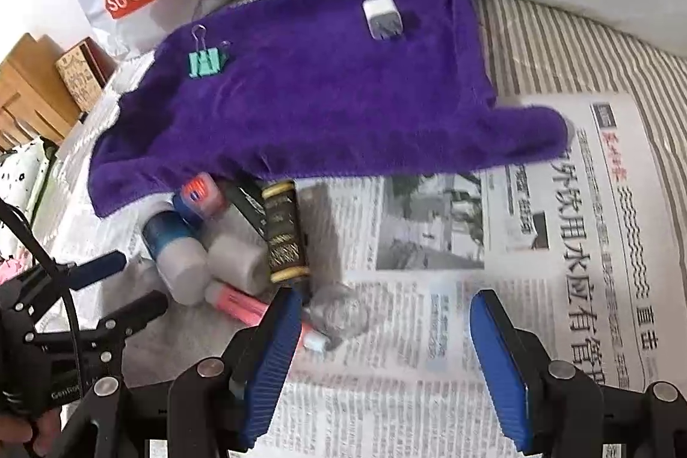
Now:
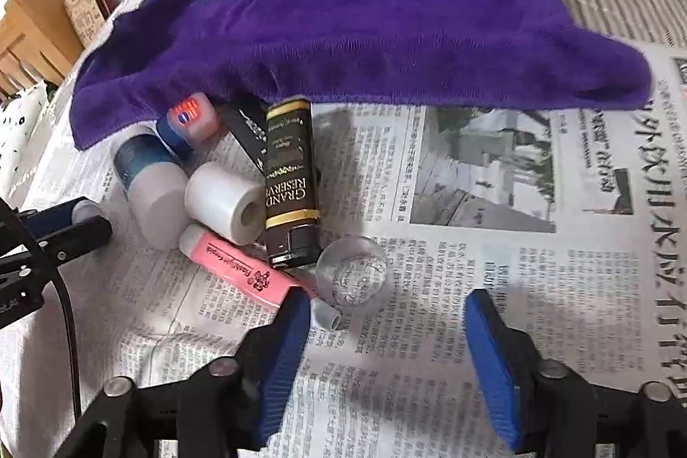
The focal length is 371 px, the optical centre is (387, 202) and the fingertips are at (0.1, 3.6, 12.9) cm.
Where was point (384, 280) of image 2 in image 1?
[359, 312]
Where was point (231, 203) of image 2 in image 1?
[243, 266]
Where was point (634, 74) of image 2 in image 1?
[551, 133]
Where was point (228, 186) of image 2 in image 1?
[239, 253]
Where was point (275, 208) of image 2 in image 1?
[276, 267]
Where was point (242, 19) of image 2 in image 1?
[231, 101]
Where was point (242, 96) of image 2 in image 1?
[240, 176]
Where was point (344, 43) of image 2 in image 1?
[317, 138]
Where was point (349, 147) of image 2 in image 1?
[327, 213]
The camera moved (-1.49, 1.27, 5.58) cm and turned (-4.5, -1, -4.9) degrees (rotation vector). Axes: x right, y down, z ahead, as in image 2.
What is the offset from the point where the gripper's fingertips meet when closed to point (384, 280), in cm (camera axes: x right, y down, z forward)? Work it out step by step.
Match in image 1: (359, 312)
Lens distortion: small
Without the rotation = (359, 312) rotated by (4.5, 1, 4.9) degrees = (358, 278)
Disparity in x = 358 - 384 = -26 px
Pixels from centre = 358 - 387 = -29 px
Depth = (focal length * move right - pixels from centre * move ahead) / disparity = (371 * (-1.49) - (-29) * 5.58) / (-26) = (-552.79 - (-161.82)) / (-26) = -390.97 / (-26) = 15.0 cm
Right of the camera = (x - centre x) * depth / focal length = (384 - 387) * 15.0 / 371 = -0.1 cm
Down from the camera = (y - centre y) * depth / focal length = (280 - 202) * 15.0 / 371 = 3.2 cm
From the fingertips = (right, down, depth) - fingertips = (-0.1, 3.2, 15.0) - (0.1, 3.6, 12.9) = (-0.2, -0.4, 2.1) cm
Between the fingers? no
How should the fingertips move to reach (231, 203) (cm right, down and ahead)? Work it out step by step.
Match in image 1: (243, 266)
Lens distortion: too large to triangulate
Depth by eye ~ 14.2 cm
Right of the camera ~ -6.4 cm
Down from the camera ~ 0.0 cm
From the fingertips = (right, down, depth) - fingertips = (-6.4, 0.0, 14.2) - (0.1, 3.6, 12.9) = (-6.5, -3.6, 1.3) cm
Between the fingers? no
